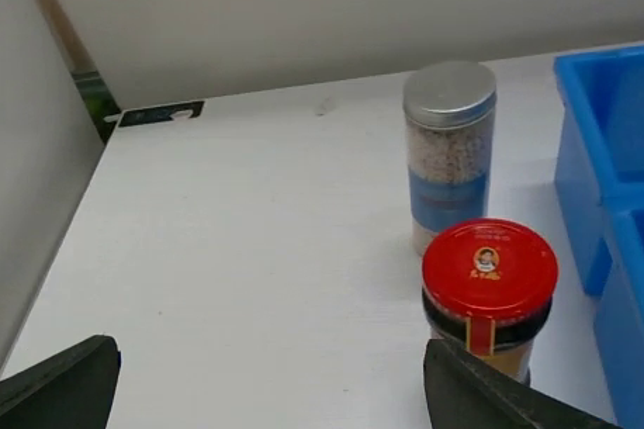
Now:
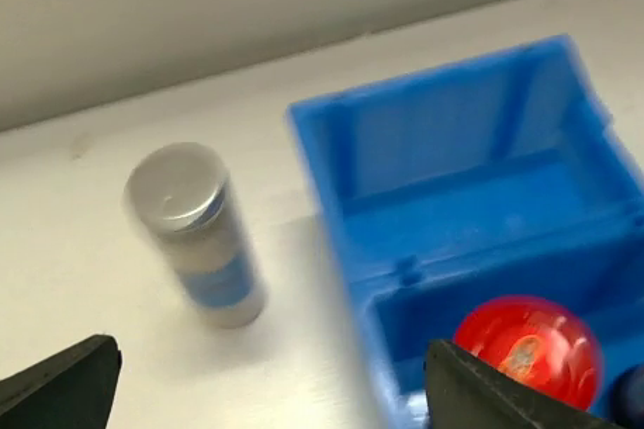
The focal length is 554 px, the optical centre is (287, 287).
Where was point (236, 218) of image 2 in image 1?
[491, 141]
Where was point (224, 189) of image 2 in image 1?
[493, 97]
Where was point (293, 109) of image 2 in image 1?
[561, 60]
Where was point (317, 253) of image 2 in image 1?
[543, 216]
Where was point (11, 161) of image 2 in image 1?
[264, 112]
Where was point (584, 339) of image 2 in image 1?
out of view
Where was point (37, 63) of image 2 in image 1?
[305, 33]
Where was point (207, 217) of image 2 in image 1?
[474, 117]
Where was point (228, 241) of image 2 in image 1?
[482, 155]
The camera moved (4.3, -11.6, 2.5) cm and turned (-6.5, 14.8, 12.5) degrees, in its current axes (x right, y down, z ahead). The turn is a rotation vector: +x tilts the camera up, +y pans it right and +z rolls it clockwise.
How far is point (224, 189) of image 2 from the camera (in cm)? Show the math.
Same point in image 1: (493, 97)
Lens distortion: small
With the camera's turn undone = (493, 97) rotated by (6.5, -14.8, -12.5) degrees = (297, 10)
Shift in y = 10 - 189 = -179 px
Pixels from centre = 10 - 287 = -277 px
Depth = (focal length · move down - pixels from centre · move ahead) / shift = (554 · (-11.6) - (-277) · 2.5) / (-179) = (-6426.4 - (-692.5)) / (-179) = -5733.9 / (-179) = 32.0 cm
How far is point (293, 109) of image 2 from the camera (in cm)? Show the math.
Same point in image 1: (561, 60)
Lens distortion: small
With the camera's turn undone = (561, 60) rotated by (6.5, -14.8, -12.5) degrees = (352, -34)
Shift in y = -34 - 109 = -143 px
Pixels from centre = -34 - 287 = -321 px
Depth = (focal length · move down - pixels from centre · move ahead) / shift = (554 · (-11.6) - (-321) · 2.5) / (-143) = (-6426.4 - (-802.5)) / (-143) = -5623.9 / (-143) = 39.3 cm
